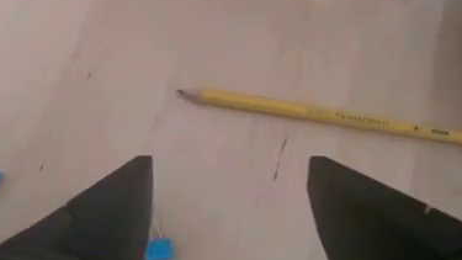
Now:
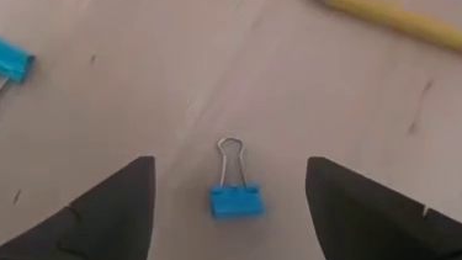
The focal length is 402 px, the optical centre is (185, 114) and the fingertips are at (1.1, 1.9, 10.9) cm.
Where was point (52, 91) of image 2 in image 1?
[15, 195]
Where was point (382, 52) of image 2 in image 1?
[246, 127]
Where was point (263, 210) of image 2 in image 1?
[173, 256]
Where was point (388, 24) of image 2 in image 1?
[246, 108]
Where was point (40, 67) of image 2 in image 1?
[5, 180]
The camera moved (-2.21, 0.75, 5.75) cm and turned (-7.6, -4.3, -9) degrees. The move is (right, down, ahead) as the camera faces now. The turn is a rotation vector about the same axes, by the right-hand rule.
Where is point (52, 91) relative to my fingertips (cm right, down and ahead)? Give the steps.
Match in image 1: (15, 195)
Lens distortion: small
With the camera's turn undone = (15, 195) rotated by (7.6, 4.3, 9) degrees = (45, 115)
Shift in y = 115 - 91 = 24 px
Pixels from centre = 115 - 114 = 1 px
Depth = (focal length * move down - pixels from centre * move ahead) / shift = (402 * 0.75 - 1 * 5.75) / 24 = (301.5 - 5.75) / 24 = 295.75 / 24 = 12.3 cm
Right of the camera = (x - centre x) * depth / focal length = (52 - 185) * 12.3 / 402 = -4.1 cm
Down from the camera = (y - centre y) * depth / focal length = (91 - 114) * 12.3 / 402 = -0.7 cm
From the fingertips = (right, down, depth) - fingertips = (-4.1, -0.7, 12.3) - (1.1, 1.9, 10.9) = (-5.2, -2.6, 1.4) cm
Is that point where the fingertips would close? no
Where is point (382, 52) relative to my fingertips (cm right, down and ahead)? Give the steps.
Match in image 1: (246, 127)
Lens distortion: small
With the camera's turn undone = (246, 127) rotated by (7.6, 4.3, 9) degrees = (279, 86)
Shift in x = 279 - 382 = -103 px
Pixels from centre = 279 - 185 = 94 px
Depth = (focal length * move right - pixels from centre * move ahead) / shift = (402 * (-2.21) - 94 * 5.75) / (-103) = (-888.42 - 540.5) / (-103) = -1428.92 / (-103) = 13.9 cm
Right of the camera = (x - centre x) * depth / focal length = (382 - 185) * 13.9 / 402 = 6.8 cm
Down from the camera = (y - centre y) * depth / focal length = (52 - 114) * 13.9 / 402 = -2.1 cm
From the fingertips = (right, down, depth) - fingertips = (6.8, -2.1, 13.9) - (1.1, 1.9, 10.9) = (5.7, -4.0, 3.0) cm
Is that point where the fingertips would close? no
